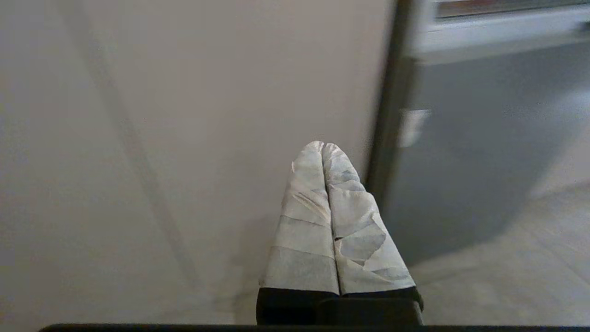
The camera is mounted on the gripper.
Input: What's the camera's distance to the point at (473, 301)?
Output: About 94.9cm
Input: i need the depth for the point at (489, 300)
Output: About 95.2cm
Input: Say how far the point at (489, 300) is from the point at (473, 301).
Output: About 5.4cm
